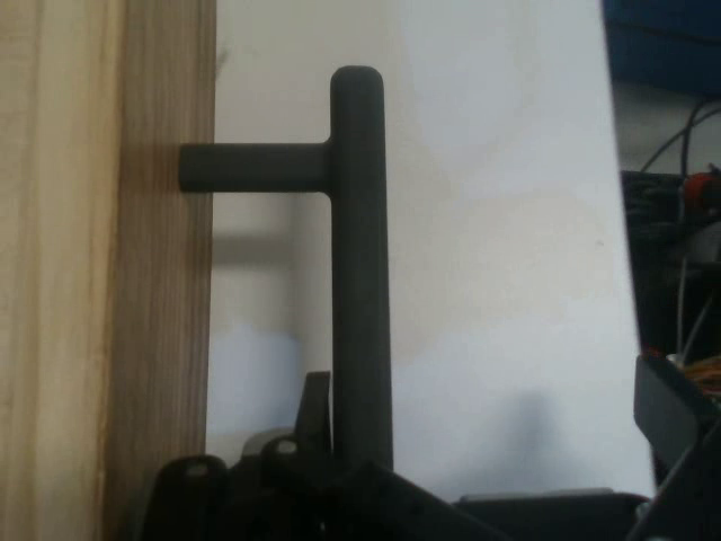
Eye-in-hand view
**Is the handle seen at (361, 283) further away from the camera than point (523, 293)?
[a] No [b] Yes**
[a] No

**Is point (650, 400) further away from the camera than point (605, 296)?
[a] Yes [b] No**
[b] No

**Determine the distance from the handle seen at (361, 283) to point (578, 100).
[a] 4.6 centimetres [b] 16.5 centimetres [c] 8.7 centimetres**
[b] 16.5 centimetres

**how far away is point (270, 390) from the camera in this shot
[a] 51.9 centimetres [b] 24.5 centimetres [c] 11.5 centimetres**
[b] 24.5 centimetres

